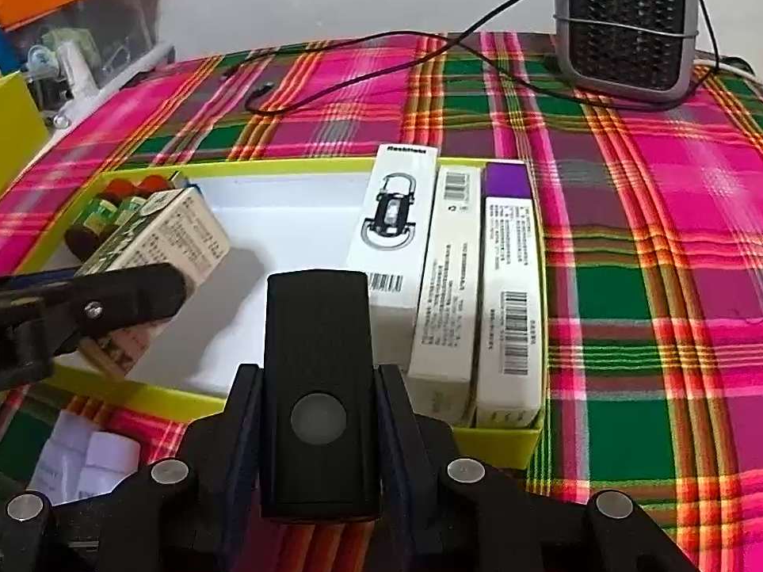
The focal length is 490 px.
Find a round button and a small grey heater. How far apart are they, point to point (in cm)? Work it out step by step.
Round button: at (320, 416), depth ≈ 10.8 cm
Small grey heater: at (628, 4), depth ≈ 27.7 cm
Difference across the image ≈ 31.7 cm
Depth difference = 27.7 - 10.8 = 16.9 cm
Distance = sqrt(difference across the image^2 + depth difference^2) = sqrt(31.7^2 + 16.9^2) = 35.9 cm
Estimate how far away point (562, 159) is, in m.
0.28
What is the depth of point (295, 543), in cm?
15.4
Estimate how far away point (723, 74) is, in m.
0.34
